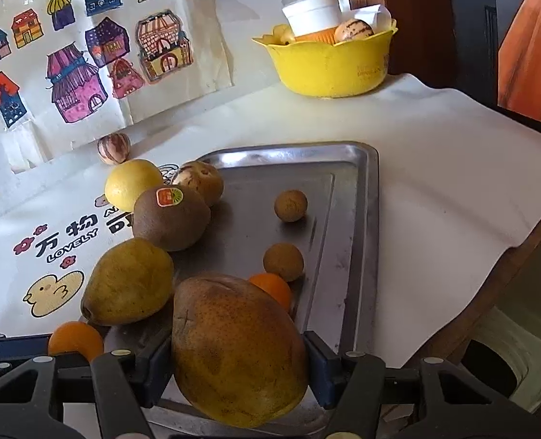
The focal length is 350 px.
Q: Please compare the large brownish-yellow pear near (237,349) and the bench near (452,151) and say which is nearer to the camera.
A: the large brownish-yellow pear
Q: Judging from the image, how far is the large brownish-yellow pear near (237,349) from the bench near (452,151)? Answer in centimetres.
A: 34.0cm
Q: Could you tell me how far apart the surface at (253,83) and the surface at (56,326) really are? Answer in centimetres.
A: 49.0cm
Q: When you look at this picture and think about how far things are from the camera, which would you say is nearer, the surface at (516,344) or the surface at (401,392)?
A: the surface at (401,392)
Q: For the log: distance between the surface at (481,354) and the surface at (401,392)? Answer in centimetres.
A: 62.3cm
